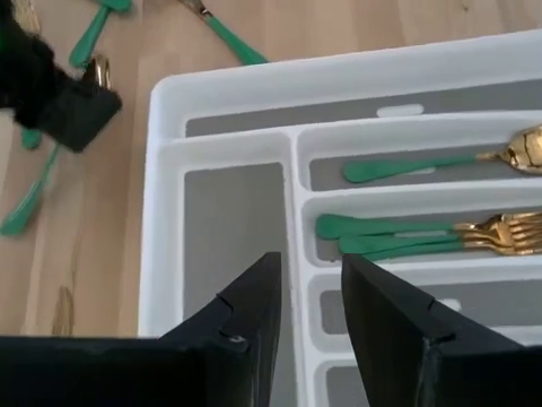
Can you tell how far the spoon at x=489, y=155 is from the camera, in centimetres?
The camera is 31.5 cm from the spoon at x=489, y=155.
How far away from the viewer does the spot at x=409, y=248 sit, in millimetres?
The depth is 300 mm.
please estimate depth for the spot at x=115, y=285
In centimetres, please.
Estimated at 33.2 cm.
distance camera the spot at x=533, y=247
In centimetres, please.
Somewhere near 28.2 cm.
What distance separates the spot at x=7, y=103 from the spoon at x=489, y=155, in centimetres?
Roughly 37.7 cm in a straight line.
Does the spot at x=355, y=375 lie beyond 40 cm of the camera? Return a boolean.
False
